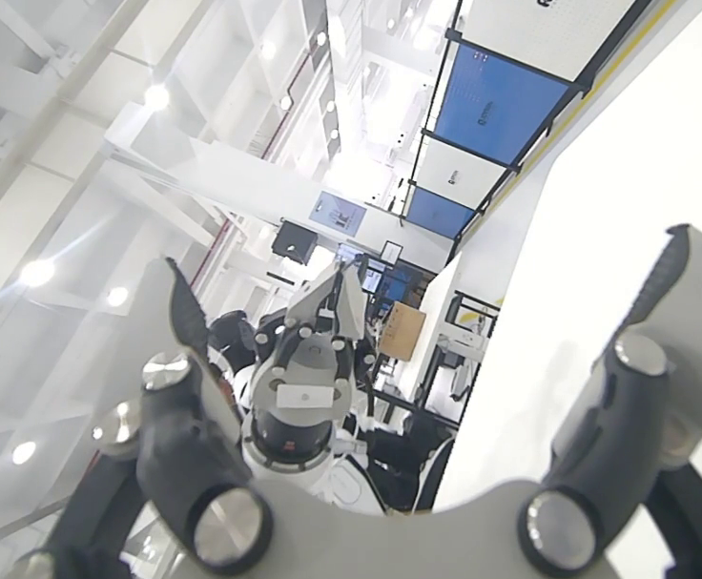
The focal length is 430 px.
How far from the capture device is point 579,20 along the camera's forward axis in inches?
79.98

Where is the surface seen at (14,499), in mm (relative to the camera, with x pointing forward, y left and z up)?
(4814, 2867, -1775)

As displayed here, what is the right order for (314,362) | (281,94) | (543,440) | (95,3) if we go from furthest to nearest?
(281,94), (95,3), (543,440), (314,362)

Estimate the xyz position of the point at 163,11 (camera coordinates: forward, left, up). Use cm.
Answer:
(319.9, 135.6, 207.4)

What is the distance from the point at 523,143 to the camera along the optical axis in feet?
10.807

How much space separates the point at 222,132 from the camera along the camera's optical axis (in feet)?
14.851

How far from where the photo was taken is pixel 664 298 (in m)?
0.074

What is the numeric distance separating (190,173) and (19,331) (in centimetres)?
167.2

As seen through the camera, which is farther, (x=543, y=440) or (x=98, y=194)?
(x=98, y=194)

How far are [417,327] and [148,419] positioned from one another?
210.8 cm

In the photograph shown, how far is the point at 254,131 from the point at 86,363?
9.114 ft

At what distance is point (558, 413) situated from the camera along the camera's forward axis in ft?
1.216

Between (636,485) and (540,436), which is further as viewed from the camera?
(540,436)

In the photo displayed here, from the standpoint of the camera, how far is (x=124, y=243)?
14.027 feet

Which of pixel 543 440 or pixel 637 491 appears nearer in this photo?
pixel 637 491

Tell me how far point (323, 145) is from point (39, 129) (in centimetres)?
309.6

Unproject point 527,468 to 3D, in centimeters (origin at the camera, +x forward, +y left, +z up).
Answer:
(39.9, -16.8, -16.5)

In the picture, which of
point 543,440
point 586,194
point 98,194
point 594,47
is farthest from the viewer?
point 98,194

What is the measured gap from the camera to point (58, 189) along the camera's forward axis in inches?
123.37

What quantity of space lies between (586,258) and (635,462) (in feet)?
1.343

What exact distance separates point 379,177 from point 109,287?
306.6 centimetres

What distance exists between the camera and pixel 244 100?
458.8cm

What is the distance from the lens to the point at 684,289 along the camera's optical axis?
73 millimetres
